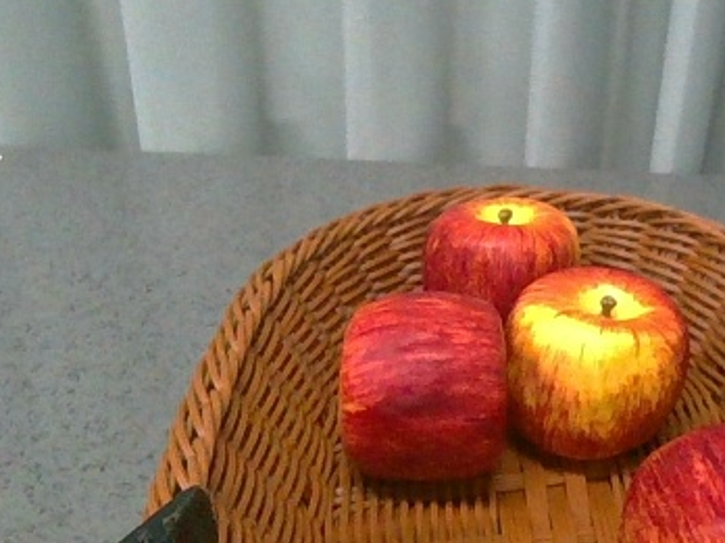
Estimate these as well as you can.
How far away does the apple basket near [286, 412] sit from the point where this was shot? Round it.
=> Maybe 31 cm.
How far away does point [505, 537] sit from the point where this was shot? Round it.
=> Maybe 28 cm.
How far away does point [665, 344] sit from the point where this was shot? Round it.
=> Maybe 28 cm.
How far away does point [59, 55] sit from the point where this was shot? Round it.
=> Maybe 71 cm.
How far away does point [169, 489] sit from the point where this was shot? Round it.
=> Maybe 23 cm.
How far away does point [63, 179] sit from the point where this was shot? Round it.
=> Maybe 65 cm.
